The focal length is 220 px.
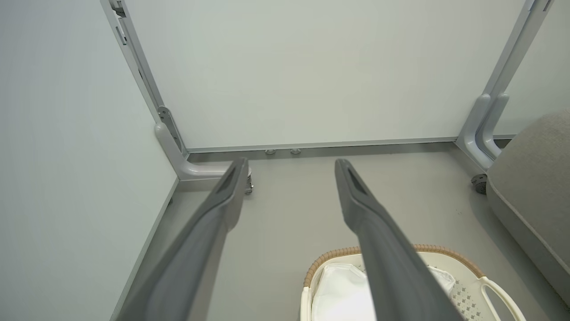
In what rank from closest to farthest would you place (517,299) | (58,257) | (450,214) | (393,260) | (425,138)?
(393,260) < (58,257) < (517,299) < (450,214) < (425,138)

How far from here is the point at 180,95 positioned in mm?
600

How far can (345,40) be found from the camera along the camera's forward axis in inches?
20.91

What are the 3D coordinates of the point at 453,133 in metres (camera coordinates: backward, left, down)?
(-0.716, -0.567, -0.064)

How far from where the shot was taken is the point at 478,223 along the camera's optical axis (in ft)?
1.821

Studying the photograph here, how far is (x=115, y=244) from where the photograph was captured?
38.0 centimetres

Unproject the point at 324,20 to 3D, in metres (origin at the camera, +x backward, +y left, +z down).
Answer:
(-0.502, -0.092, -0.308)

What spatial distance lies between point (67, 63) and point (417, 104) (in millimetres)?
792

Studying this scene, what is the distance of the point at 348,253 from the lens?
37.2 centimetres

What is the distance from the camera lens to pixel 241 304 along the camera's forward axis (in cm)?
44.4

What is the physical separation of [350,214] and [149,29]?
2.031 ft

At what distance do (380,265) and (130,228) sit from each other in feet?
1.649

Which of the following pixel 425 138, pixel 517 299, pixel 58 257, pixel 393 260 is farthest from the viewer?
pixel 425 138

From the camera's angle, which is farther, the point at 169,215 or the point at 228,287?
the point at 169,215

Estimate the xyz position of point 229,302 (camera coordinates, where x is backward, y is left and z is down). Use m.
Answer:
(-0.448, 0.118, 0.315)

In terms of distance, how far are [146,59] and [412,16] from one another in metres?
0.657

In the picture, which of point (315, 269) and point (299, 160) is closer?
point (315, 269)

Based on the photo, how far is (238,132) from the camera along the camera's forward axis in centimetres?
68.3

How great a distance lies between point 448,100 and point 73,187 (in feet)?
2.935

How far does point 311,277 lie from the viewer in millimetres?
341

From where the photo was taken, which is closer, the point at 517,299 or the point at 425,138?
the point at 517,299

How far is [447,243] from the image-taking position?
518 mm

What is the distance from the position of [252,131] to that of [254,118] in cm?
4.8
